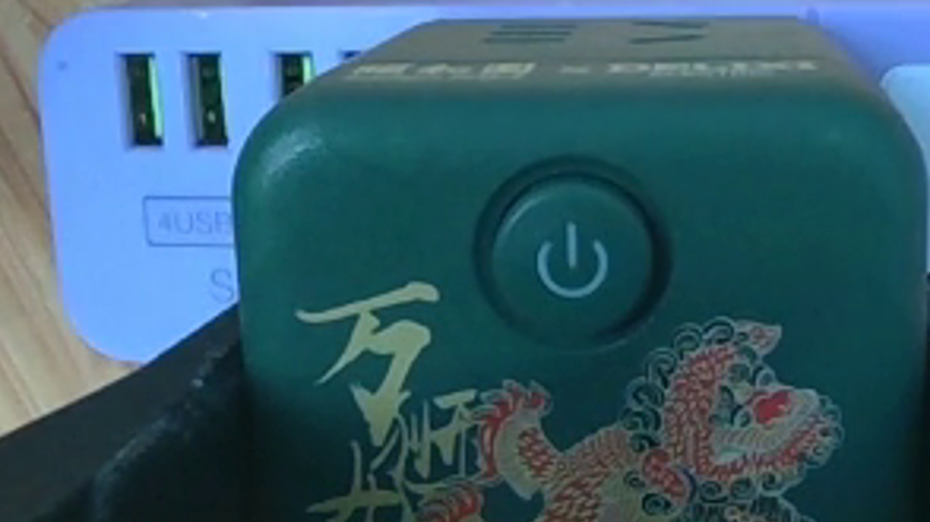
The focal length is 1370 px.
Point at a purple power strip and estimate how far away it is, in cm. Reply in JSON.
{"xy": [219, 45], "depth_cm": 17.1}
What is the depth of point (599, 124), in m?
0.106
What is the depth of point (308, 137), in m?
0.107
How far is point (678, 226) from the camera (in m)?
0.106
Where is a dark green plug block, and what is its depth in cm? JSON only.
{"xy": [583, 223], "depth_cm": 10.5}
